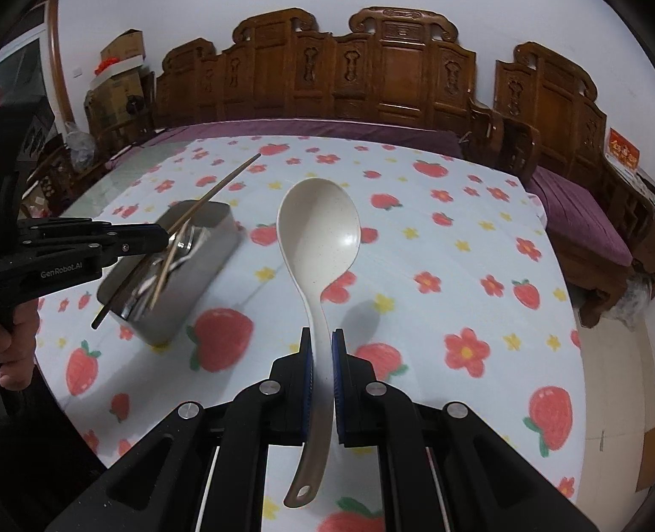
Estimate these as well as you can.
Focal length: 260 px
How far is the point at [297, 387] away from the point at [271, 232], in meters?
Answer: about 0.319 m
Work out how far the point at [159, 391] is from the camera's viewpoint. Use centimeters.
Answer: about 21.1 cm
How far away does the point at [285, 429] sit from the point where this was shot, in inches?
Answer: about 2.5 in
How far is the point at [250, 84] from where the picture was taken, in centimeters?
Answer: about 119.2 cm
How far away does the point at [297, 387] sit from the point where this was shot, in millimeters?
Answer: about 80 mm
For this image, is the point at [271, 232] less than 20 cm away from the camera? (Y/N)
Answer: N
